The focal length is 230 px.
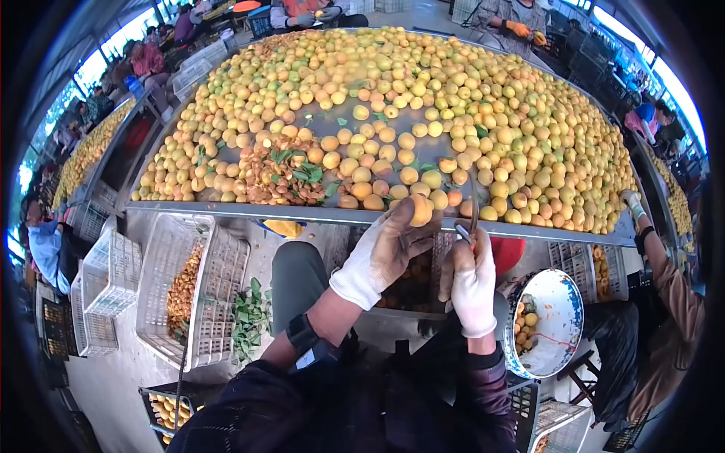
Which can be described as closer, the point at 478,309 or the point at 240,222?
the point at 478,309

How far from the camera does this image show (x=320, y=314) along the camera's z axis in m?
0.273

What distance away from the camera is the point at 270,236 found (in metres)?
0.914

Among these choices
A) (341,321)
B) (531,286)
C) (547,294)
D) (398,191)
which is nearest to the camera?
(341,321)

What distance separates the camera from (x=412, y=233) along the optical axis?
12.83 inches

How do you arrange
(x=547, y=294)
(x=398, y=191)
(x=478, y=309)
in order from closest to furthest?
(x=478, y=309) → (x=398, y=191) → (x=547, y=294)

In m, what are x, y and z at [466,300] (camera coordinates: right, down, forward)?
(0.121, 0.081, 0.240)

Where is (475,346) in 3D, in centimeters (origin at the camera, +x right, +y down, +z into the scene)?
(14.9, 15.3, 25.1)

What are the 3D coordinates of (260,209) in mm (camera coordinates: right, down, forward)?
(-211, -43, 451)

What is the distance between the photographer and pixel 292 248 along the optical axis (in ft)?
1.490

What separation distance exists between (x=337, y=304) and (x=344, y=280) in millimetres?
31

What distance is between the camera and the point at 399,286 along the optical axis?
2.668 ft

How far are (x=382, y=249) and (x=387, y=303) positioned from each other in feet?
1.900

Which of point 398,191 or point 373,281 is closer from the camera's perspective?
point 373,281

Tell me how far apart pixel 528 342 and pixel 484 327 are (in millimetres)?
605

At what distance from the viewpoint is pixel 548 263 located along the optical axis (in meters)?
0.825

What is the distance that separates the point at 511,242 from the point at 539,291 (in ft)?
0.779

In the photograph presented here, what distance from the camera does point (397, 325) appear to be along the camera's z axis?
783 mm

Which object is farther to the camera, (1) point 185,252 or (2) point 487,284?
(1) point 185,252

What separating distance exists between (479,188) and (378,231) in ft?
1.246

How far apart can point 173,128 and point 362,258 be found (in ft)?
3.202

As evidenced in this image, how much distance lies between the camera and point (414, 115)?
24.87 inches

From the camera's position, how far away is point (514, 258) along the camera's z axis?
769 millimetres
